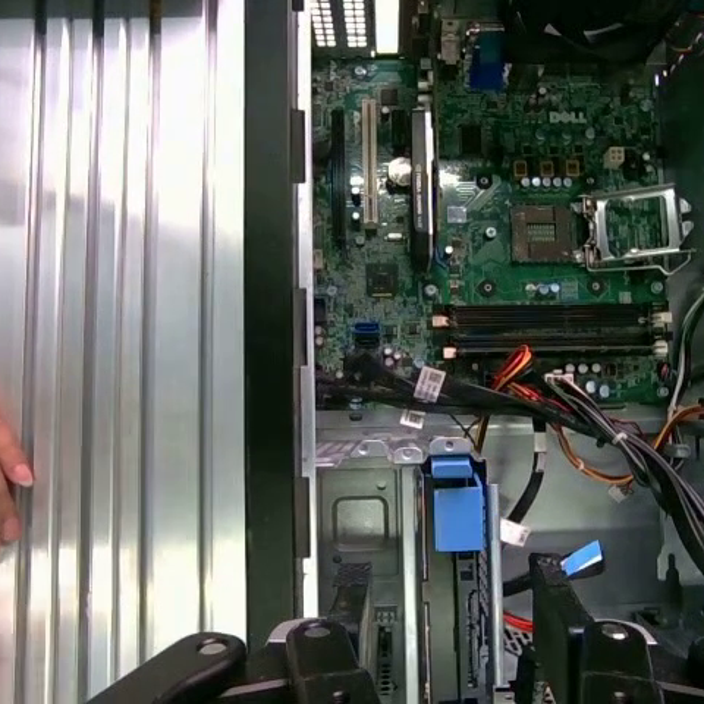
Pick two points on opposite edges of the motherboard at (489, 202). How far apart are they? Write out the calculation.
Real size ≈ 20.6 cm
Opposite edges: (489, 71), (491, 371)
Size in pixels = sqrt((491 - 489)^2 + (371 - 71)^2) = 300 px
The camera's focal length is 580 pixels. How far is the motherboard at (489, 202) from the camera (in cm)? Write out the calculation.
Distance = focal length * real size / size in pixels = 580 * 20.6 / 300 = 39.8 cm
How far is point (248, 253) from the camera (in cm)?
23.2
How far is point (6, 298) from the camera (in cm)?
39.5
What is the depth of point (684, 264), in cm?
38.1
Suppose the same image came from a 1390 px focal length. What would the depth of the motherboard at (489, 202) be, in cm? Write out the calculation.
Distance = focal length * real size / size in pixels = 1390 * 20.6 / 300 = 95.4 cm
